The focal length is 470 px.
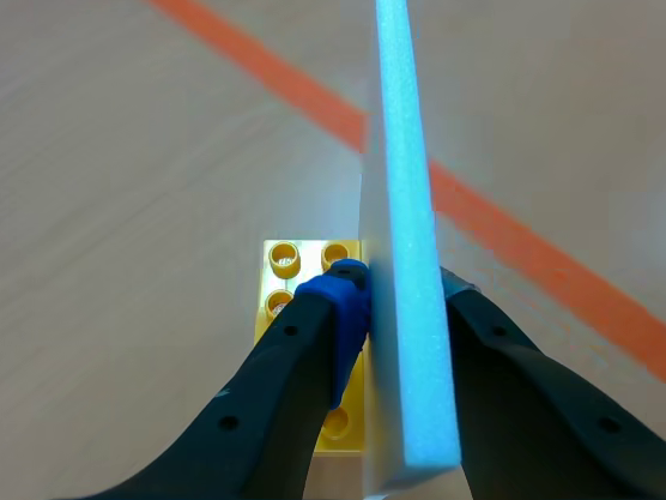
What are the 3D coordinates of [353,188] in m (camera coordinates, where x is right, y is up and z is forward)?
(0.010, 0.028, 0.215)

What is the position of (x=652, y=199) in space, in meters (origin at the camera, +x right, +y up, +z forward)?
(0.137, 0.022, 0.198)

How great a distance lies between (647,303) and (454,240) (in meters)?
0.076

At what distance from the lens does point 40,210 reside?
0.226m

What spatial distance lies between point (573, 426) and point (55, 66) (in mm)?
320

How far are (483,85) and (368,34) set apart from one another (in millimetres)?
74

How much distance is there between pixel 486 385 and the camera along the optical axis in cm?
8.7

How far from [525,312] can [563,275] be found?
0.077 ft

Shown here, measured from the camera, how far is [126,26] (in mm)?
292

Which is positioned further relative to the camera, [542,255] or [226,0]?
[226,0]

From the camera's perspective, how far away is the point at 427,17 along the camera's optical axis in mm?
269

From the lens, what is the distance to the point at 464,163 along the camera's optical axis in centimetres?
21.6

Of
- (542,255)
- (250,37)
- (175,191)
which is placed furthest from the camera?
(250,37)

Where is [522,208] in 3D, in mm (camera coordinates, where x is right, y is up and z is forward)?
(82, 18, 201)

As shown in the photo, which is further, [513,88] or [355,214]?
[513,88]

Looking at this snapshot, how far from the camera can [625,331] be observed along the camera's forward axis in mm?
171

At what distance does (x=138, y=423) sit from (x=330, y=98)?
17.4 centimetres

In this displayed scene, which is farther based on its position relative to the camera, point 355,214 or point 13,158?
point 13,158

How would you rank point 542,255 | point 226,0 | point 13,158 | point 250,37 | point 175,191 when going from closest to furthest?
1. point 542,255
2. point 175,191
3. point 13,158
4. point 250,37
5. point 226,0

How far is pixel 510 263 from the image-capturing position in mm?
189

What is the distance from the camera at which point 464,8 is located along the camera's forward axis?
0.888ft

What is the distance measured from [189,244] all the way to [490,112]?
156 millimetres

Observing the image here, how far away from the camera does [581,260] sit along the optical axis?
18.7 centimetres
